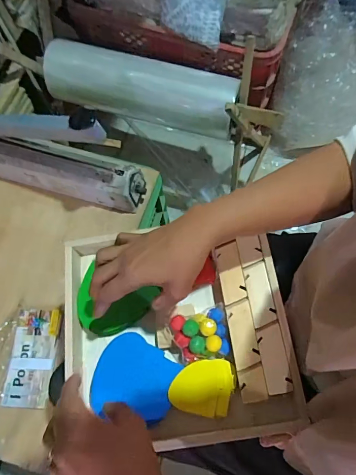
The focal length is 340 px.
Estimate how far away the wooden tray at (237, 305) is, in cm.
42.7
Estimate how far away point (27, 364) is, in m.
0.605
